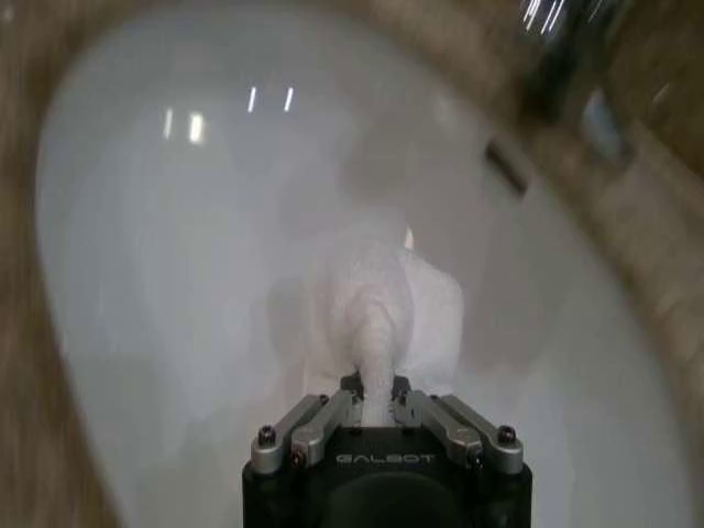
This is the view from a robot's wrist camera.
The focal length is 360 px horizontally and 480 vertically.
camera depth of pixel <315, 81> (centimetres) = 31
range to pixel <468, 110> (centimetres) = 31
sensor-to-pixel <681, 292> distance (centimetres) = 24
